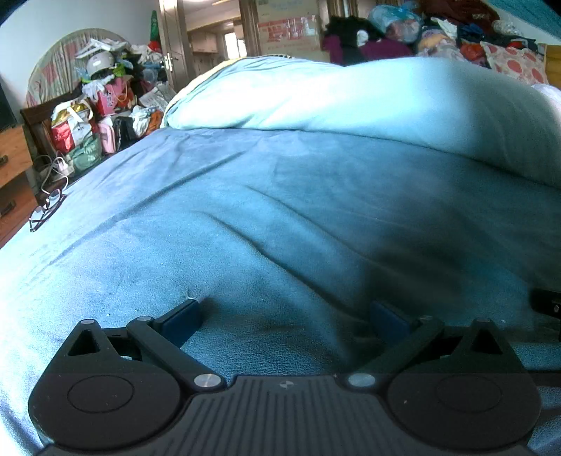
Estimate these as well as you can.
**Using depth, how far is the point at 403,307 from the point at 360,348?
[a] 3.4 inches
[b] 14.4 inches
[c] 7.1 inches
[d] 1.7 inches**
d

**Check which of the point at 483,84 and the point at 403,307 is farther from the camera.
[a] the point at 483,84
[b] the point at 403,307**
a

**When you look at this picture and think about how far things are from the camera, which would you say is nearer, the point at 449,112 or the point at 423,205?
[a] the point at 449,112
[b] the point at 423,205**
b

